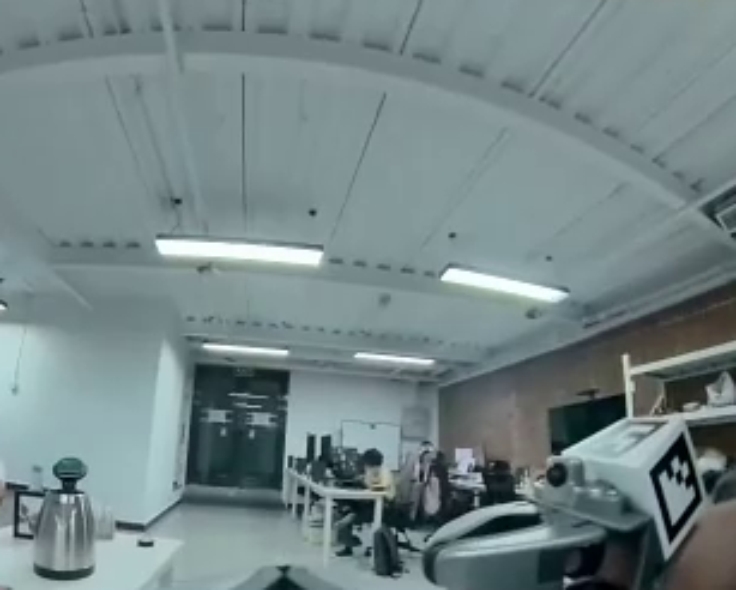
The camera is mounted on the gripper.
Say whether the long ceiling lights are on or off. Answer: on
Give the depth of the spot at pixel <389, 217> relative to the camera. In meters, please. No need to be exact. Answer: 2.9m
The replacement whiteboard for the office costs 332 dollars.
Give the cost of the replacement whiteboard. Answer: 332 dollars
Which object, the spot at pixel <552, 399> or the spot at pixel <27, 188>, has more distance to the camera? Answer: The spot at pixel <552, 399>
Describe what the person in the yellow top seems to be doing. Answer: working at a desk
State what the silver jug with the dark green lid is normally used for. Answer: It is used for holding and pouring hot drinks or water.
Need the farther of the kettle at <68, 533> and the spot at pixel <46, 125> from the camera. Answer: The spot at pixel <46, 125>
